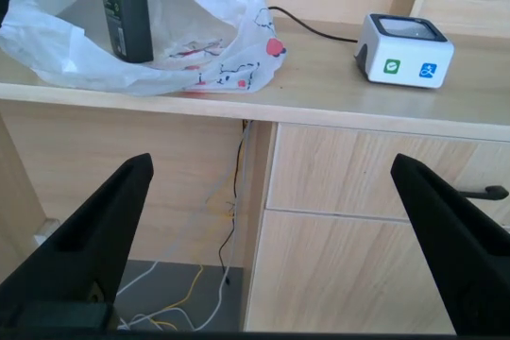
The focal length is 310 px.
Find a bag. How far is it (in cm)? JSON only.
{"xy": [224, 58], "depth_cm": 35.6}
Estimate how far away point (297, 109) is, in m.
0.329
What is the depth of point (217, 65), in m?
0.329
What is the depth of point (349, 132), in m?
0.346
